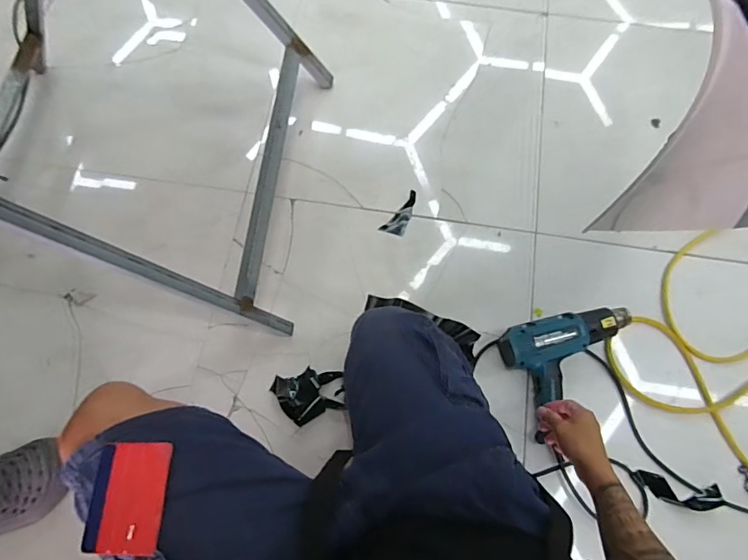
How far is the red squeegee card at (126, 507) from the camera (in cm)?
44.8
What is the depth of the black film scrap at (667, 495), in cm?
77.5
